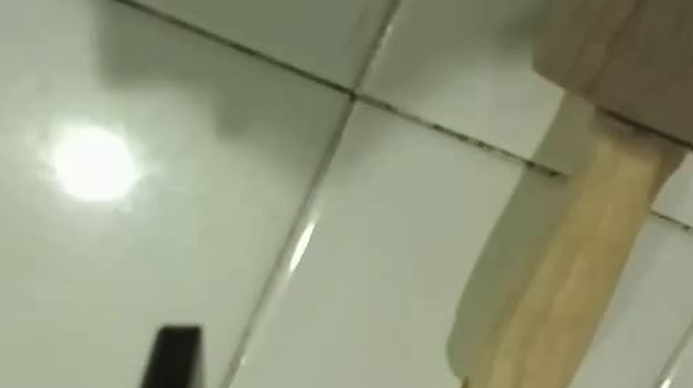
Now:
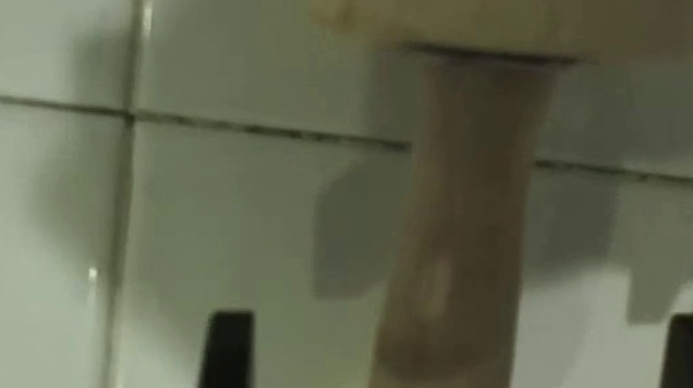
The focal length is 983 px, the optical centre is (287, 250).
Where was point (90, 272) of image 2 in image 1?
[286, 202]
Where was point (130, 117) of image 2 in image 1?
[354, 95]
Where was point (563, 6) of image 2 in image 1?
out of view
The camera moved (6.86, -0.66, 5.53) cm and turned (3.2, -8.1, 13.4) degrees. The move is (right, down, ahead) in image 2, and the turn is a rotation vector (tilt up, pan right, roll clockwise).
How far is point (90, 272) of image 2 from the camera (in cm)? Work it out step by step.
Match in image 1: (286, 202)
Lens distortion: small
Without the rotation = (286, 202) rotated by (-3.2, 8.1, -13.4) degrees = (420, 242)
Disparity in x = 420 − 90 = 330 px
Pixels from centre = 420 − 287 = 133 px
Depth = (focal length × move right − pixels from centre × move ahead) / disparity = (983 × 6.86 − 133 × 5.53) / 330 = (6743.38 − 735.49) / 330 = 6007.89 / 330 = 18.2 cm
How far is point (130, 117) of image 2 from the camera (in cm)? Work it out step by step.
Match in image 1: (354, 95)
Lens distortion: small
Without the rotation = (354, 95) rotated by (-3.2, 8.1, -13.4) degrees = (462, 121)
Disparity in x = 462 − 130 = 332 px
Pixels from centre = 462 − 287 = 175 px
Depth = (focal length × move right − pixels from centre × move ahead) / disparity = (983 × 6.86 − 175 × 5.53) / 332 = (6743.38 − 967.75) / 332 = 5775.63 / 332 = 17.4 cm
